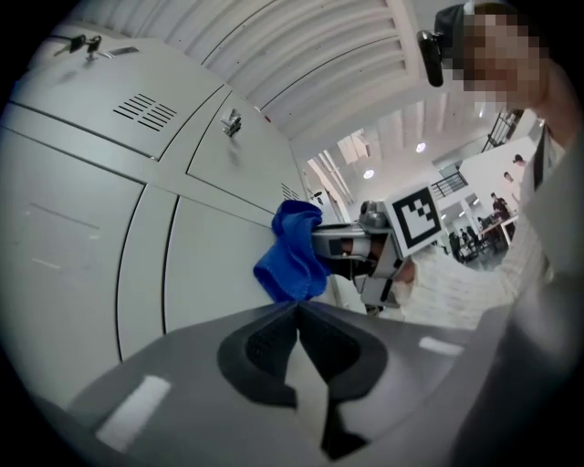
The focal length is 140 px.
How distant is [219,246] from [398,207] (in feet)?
0.58

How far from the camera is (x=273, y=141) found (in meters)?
0.36

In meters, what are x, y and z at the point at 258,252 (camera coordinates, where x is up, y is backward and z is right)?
(-0.023, -0.161, -0.041)

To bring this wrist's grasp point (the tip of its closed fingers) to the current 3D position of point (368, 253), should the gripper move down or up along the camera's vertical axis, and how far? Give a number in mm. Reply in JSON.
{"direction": "up", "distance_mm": 30}

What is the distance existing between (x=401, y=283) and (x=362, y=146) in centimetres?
523.7

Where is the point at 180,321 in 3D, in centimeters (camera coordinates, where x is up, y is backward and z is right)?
(-6.1, -6.9, -7.8)

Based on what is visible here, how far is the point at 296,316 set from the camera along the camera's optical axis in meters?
0.10

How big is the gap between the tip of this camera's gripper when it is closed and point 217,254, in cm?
8.5

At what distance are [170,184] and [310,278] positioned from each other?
0.573ft

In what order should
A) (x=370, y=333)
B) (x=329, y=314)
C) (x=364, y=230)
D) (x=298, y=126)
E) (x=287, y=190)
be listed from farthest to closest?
(x=298, y=126), (x=287, y=190), (x=364, y=230), (x=329, y=314), (x=370, y=333)

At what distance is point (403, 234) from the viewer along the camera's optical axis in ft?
0.37

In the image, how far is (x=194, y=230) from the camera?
0.11 meters

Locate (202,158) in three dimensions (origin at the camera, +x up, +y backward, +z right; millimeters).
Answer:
(92, -138, -111)

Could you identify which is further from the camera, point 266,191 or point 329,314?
point 266,191

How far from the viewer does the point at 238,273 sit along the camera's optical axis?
12.7 cm

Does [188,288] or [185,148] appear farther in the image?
[185,148]

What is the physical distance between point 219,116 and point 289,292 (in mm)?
318

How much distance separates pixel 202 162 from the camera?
5.35 inches

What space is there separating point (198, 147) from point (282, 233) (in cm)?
15.8

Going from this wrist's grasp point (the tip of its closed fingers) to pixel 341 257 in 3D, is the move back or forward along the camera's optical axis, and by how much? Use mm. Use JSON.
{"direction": "forward", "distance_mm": 45}

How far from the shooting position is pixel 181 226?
9.7 cm

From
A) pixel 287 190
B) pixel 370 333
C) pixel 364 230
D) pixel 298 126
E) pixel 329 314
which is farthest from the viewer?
pixel 298 126

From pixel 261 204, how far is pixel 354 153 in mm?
5426

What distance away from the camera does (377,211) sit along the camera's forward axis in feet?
0.55

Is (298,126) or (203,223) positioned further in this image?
(298,126)

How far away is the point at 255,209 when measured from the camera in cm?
18.7

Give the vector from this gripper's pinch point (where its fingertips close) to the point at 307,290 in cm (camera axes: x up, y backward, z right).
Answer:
(-1.3, -4.1, 0.9)
